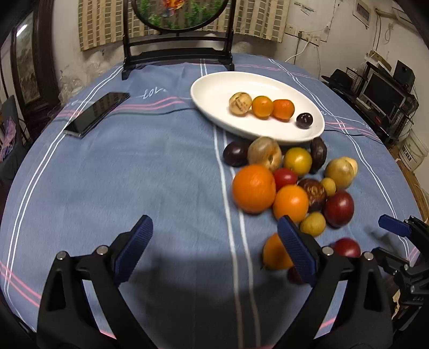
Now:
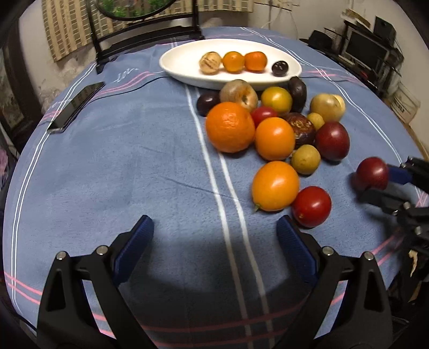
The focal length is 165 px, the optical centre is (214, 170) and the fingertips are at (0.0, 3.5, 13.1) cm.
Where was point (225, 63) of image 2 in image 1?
[254, 107]
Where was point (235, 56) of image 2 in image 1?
[265, 102]
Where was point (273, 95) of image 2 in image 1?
[296, 158]
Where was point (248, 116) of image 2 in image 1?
[272, 182]
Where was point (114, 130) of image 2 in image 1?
[137, 158]
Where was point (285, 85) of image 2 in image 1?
[308, 146]
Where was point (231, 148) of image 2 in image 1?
[251, 208]
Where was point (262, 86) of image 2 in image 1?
[287, 143]
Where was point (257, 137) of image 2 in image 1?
[276, 201]
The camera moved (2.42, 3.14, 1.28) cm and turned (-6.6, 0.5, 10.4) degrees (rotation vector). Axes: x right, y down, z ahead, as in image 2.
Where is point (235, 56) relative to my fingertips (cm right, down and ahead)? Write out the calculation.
In image 1: (265, 102)
Lens distortion: large, but it mostly cancels out here
Without the rotation = (265, 102) rotated by (6.6, -0.5, -10.4) degrees = (251, 70)
Parallax in x = 251 - 235 = 16 px
Pixels from centre = 251 - 214 = 37 px
Depth = (focal length * move right - pixels from centre * move ahead) / parallax = (165 * 2.42 - 37 * 1.28) / 16 = (399.3 - 47.36) / 16 = 351.94 / 16 = 22.0 cm
Right of the camera ≈ 3.5 cm
Down from the camera ≈ -18.5 cm
From the fingertips = (right, down, depth) - fingertips = (3.5, -18.5, 22.0) - (0.0, 3.5, 13.1) = (3.5, -22.0, 8.9) cm
Between the fingers? no
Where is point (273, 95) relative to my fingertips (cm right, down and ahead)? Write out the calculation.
In image 1: (296, 158)
Lens distortion: too large to triangulate
Depth ≈ 16.4 cm
Right of the camera ≈ 6.7 cm
Down from the camera ≈ -8.4 cm
From the fingertips = (right, down, depth) - fingertips = (6.7, -8.4, 16.4) - (0.0, 3.5, 13.1) = (6.7, -11.9, 3.3) cm
Between the fingers? no
